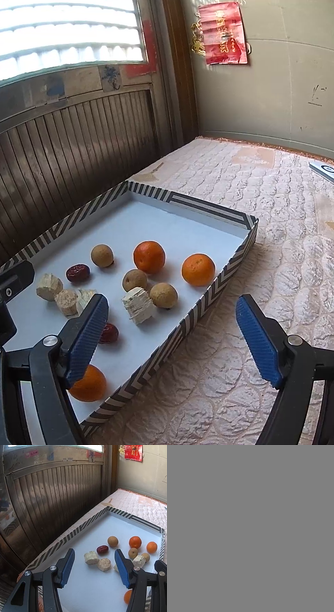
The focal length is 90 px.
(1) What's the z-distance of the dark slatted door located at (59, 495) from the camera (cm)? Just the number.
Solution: 35.2
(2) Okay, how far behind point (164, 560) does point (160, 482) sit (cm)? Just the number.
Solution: 33.0
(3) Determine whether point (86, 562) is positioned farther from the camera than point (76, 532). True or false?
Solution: false
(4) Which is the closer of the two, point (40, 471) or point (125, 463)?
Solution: point (40, 471)
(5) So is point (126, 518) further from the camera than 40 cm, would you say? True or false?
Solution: false
